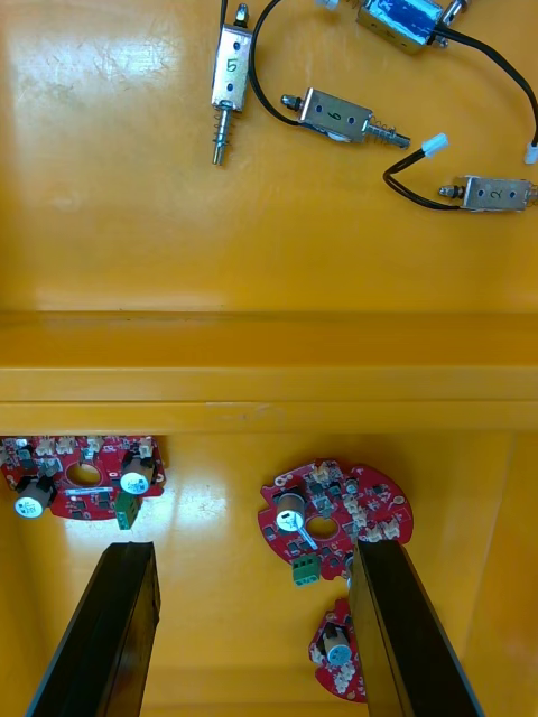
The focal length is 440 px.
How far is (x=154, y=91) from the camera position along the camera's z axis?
7.68 inches

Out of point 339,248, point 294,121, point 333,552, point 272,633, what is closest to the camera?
point 294,121

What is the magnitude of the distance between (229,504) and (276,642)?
0.404 feet

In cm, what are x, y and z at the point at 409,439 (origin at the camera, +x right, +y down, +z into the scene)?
(8.8, 5.4, 25.6)

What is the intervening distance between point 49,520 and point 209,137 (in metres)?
0.241

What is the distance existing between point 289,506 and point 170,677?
185 mm

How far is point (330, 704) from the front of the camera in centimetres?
32.6

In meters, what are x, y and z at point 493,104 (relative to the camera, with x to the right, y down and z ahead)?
(0.108, -0.112, 0.200)

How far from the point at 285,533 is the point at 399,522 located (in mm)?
69

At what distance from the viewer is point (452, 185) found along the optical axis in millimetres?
211

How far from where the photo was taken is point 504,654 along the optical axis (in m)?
0.274

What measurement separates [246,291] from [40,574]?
0.758ft

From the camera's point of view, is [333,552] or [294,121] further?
[333,552]

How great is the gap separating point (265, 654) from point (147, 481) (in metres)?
0.180

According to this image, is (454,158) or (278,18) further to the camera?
(454,158)

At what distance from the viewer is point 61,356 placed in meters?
0.179

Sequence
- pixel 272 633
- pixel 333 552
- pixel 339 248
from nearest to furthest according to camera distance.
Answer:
pixel 339 248
pixel 333 552
pixel 272 633

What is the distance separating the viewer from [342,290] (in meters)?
0.227

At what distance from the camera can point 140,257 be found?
0.721 feet

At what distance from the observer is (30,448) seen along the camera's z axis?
0.246 metres

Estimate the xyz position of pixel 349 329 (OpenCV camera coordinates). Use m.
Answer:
(0.043, -0.008, 0.211)

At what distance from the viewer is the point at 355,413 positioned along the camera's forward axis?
0.587ft
